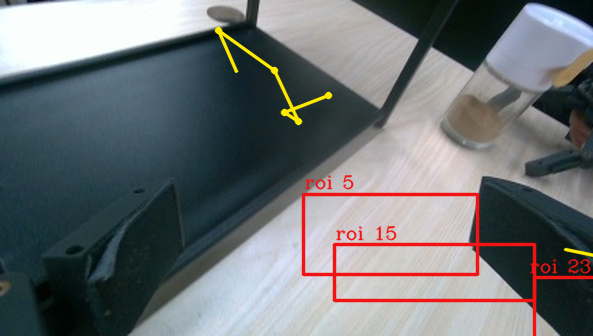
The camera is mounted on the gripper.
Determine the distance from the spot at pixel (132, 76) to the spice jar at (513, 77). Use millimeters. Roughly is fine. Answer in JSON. {"result_mm": 354}
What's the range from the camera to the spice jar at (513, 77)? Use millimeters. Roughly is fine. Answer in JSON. {"result_mm": 279}
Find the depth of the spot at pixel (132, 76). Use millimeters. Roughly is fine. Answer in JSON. {"result_mm": 280}
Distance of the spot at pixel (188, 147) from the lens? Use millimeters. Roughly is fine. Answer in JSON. {"result_mm": 243}
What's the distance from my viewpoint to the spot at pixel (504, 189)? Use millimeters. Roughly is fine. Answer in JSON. {"result_mm": 83}
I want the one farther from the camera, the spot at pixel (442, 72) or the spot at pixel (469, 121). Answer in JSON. {"result": "spot at pixel (442, 72)"}
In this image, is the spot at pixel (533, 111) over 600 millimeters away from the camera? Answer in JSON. {"result": false}
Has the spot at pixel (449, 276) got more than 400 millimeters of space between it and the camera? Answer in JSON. {"result": false}
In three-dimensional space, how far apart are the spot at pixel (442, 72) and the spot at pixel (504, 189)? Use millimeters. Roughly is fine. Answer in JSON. {"result_mm": 435}
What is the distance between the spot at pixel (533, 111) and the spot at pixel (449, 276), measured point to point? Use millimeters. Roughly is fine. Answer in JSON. {"result_mm": 366}
